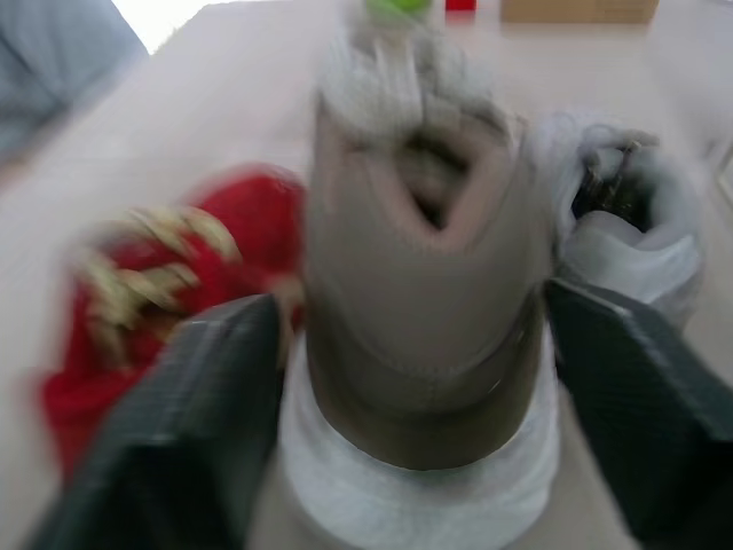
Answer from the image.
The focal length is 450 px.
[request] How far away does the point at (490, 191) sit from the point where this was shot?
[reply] approx. 0.093 m
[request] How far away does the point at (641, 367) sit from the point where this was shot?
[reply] approx. 0.065 m
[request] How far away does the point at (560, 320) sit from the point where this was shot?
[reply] approx. 0.088 m
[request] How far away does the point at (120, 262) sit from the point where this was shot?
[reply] approx. 0.130 m
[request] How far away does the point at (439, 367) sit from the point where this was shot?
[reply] approx. 0.079 m
